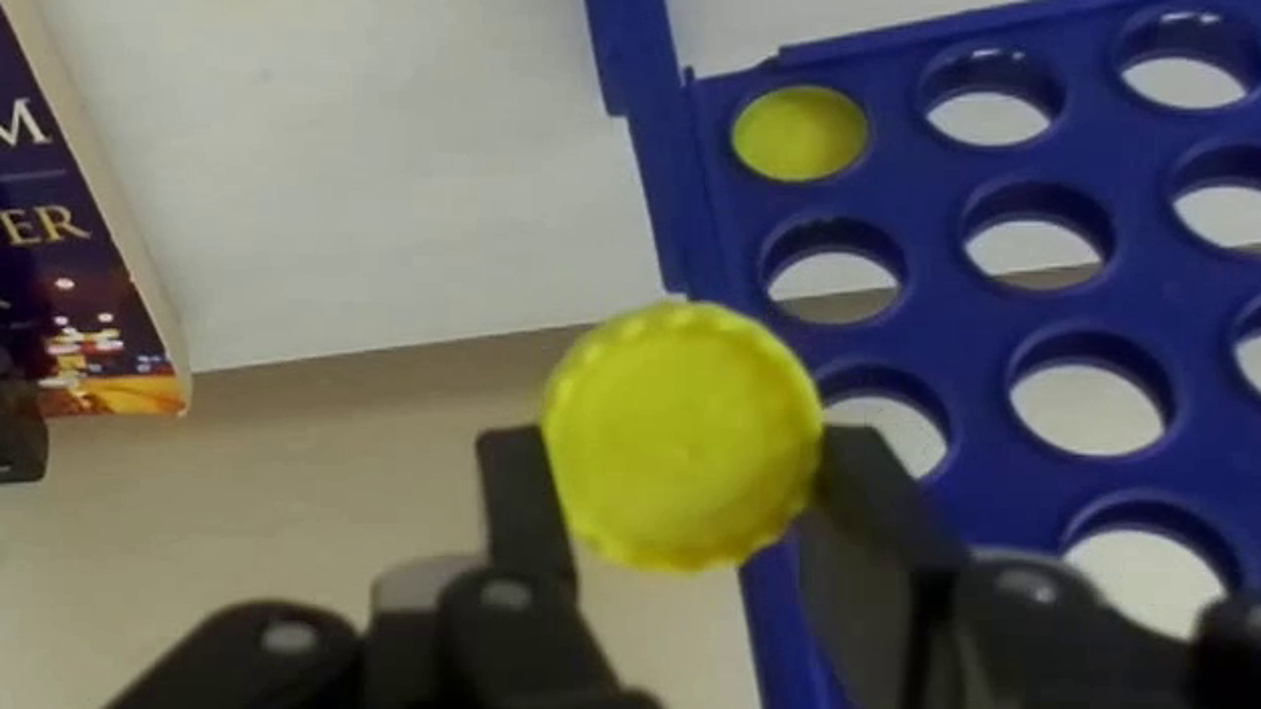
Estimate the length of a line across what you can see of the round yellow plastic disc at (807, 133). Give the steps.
True size ~ 2.4 cm
Edges: (732, 133), (867, 133)
Apparent size = 867 - 732 = 135 px
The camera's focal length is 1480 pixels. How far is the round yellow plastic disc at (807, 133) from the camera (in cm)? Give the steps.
Depth = focal length * true size / apparent size = 1480 * 2.4 / 135 = 26.3 cm
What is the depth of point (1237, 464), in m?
0.22
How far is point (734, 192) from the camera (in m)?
0.27
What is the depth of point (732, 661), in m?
0.44
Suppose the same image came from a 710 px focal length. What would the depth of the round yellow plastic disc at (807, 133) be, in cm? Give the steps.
Depth = focal length * true size / apparent size = 710 * 2.4 / 135 = 12.6 cm
